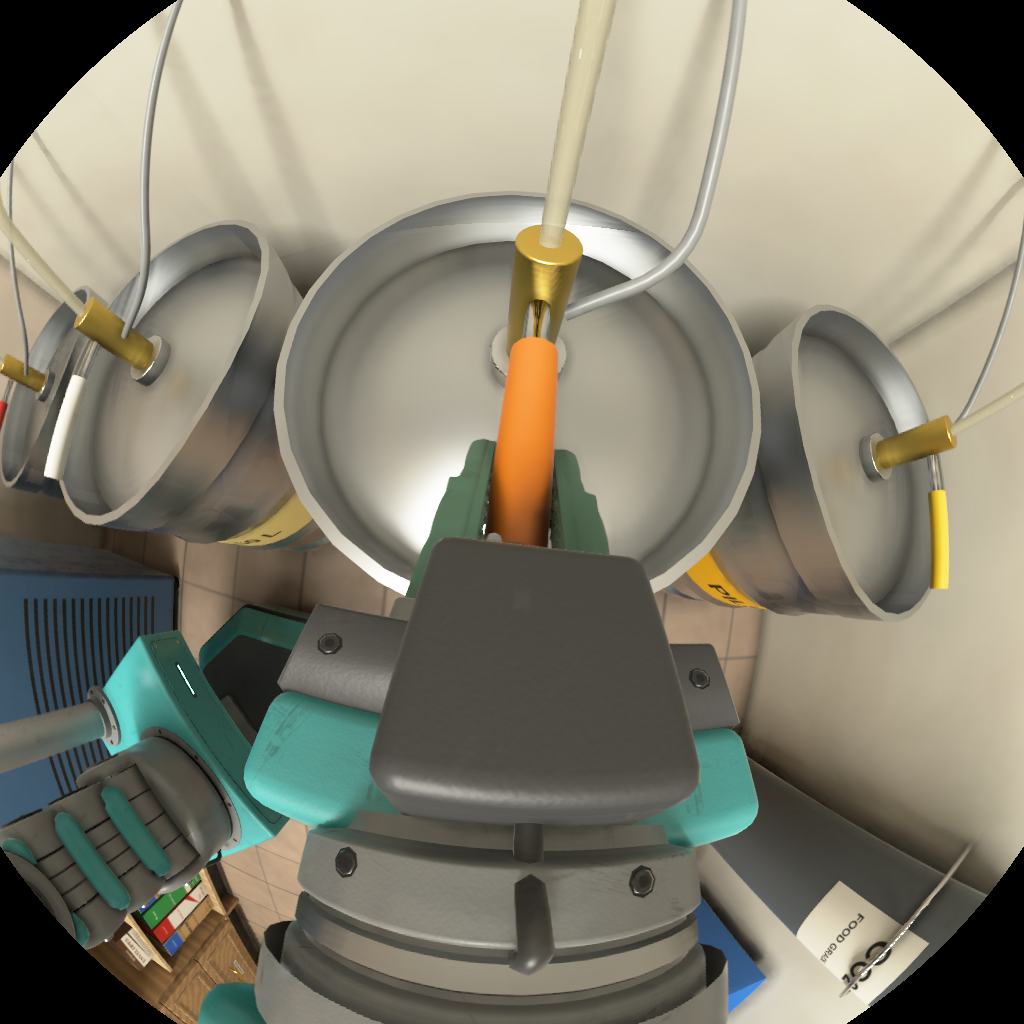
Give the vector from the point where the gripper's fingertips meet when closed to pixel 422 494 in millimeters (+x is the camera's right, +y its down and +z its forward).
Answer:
(-73, 10, 109)

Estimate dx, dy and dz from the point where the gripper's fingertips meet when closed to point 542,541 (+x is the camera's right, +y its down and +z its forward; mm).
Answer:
(6, 34, -40)

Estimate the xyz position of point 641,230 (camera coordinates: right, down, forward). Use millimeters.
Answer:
(127, -275, 271)

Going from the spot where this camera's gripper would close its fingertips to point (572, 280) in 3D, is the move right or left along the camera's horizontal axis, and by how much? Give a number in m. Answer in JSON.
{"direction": "right", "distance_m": 0.028}

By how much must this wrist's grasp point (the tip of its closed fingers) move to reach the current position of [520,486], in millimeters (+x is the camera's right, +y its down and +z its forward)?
(-2, 14, -37)

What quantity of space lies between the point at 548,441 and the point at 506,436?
17mm

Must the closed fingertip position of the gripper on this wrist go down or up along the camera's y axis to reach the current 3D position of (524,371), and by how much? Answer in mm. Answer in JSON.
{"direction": "up", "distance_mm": 38}

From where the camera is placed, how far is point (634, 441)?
0.286 m

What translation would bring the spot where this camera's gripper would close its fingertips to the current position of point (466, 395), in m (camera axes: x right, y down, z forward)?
(-0.040, -0.068, 0.111)

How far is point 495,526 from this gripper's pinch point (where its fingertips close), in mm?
50

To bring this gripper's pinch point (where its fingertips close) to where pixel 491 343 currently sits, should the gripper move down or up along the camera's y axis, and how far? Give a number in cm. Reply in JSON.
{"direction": "up", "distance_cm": 10.6}

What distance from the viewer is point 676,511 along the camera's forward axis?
29.7cm

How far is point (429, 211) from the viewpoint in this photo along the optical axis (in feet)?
0.867

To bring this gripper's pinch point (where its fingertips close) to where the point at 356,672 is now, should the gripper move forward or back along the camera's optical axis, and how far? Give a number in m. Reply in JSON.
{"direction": "back", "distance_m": 0.114}

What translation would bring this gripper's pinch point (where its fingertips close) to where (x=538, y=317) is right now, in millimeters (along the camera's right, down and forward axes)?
(9, -78, 6)

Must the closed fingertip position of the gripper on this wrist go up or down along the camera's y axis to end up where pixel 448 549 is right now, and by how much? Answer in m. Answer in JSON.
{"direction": "down", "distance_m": 0.028}

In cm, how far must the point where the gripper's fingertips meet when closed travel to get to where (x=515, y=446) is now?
3.0

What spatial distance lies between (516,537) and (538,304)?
5.25 inches

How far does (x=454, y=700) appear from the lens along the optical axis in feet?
0.100

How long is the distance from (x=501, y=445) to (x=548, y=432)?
1.9cm
